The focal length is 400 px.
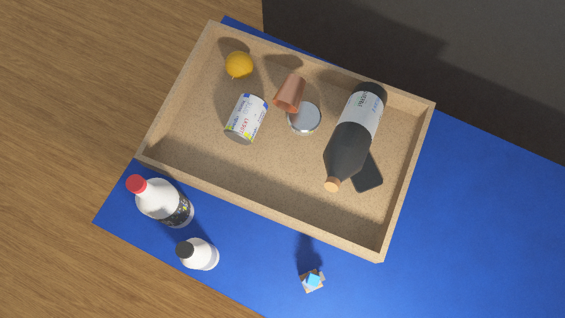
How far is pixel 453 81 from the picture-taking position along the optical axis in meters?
1.266

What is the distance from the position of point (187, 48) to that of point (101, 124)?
520 mm

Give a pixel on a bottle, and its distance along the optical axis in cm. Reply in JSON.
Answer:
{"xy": [161, 200], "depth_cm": 74.3}

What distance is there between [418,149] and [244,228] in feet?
1.452

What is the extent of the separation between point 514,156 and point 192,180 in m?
0.792

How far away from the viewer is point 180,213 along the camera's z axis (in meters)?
0.841

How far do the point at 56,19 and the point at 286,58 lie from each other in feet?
4.847

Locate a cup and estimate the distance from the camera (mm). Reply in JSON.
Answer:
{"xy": [290, 93], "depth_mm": 932}

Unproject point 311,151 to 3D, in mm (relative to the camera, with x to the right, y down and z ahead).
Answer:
(73, -18, 997)

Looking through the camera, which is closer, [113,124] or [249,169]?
[249,169]

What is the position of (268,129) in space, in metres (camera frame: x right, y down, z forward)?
(-0.036, -0.074, 1.013)

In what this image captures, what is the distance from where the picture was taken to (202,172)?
97.9 centimetres

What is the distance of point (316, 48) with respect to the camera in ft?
4.795

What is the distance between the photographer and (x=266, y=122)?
101.9cm

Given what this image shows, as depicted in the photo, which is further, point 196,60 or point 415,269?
point 196,60

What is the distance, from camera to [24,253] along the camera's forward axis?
160.7cm

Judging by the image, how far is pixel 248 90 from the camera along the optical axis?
3.424ft

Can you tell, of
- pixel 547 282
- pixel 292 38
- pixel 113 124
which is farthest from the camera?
pixel 113 124

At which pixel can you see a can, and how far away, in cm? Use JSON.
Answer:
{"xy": [304, 119], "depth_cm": 98.4}

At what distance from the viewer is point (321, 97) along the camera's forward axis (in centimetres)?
104.0
